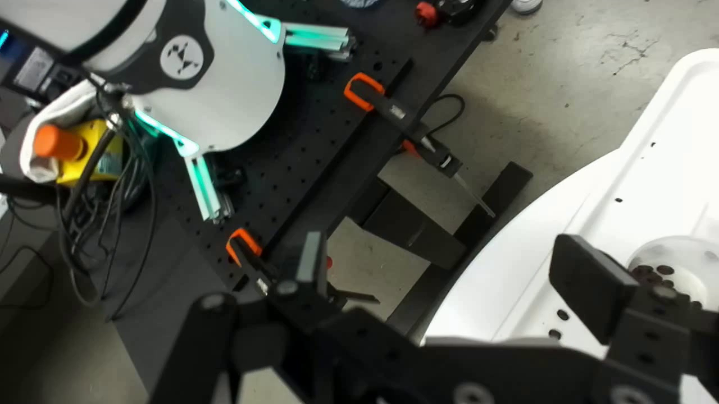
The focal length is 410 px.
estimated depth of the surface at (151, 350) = 484 millimetres
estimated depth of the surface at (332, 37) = 449 millimetres
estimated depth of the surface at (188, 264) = 496 millimetres
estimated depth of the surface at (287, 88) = 496 millimetres
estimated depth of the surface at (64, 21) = 273 millimetres
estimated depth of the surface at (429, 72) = 427 millimetres
